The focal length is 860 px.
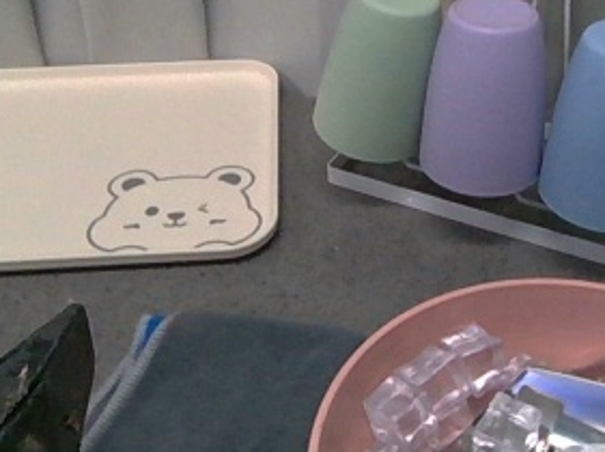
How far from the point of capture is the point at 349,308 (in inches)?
20.87

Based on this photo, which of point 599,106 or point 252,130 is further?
point 252,130

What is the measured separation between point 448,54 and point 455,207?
0.13 m

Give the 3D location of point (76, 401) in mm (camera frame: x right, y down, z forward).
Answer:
(-25, 19, 99)

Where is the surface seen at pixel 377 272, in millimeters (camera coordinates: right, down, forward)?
(49, 29, 556)

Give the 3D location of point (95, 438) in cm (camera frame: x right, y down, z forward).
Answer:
(-10.0, 10.2, 43.6)

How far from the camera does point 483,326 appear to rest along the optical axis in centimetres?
38.8

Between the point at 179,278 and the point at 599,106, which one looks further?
the point at 179,278

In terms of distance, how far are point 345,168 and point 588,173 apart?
0.664ft

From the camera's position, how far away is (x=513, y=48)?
1.551ft

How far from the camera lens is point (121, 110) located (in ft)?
2.38

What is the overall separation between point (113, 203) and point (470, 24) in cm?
28.9

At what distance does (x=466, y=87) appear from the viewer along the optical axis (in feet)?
1.61

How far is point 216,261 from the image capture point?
0.57 m

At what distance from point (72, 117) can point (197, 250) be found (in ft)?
0.73

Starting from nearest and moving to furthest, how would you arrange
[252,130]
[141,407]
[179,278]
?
[141,407], [179,278], [252,130]

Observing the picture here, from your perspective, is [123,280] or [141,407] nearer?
[141,407]

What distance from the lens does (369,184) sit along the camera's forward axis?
0.61 m

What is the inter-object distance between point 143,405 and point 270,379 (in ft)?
0.21

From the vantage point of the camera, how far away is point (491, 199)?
582mm

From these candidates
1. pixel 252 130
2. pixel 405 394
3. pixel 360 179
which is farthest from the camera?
pixel 252 130

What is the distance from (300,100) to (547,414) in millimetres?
452

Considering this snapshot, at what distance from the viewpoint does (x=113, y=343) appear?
51.7 cm
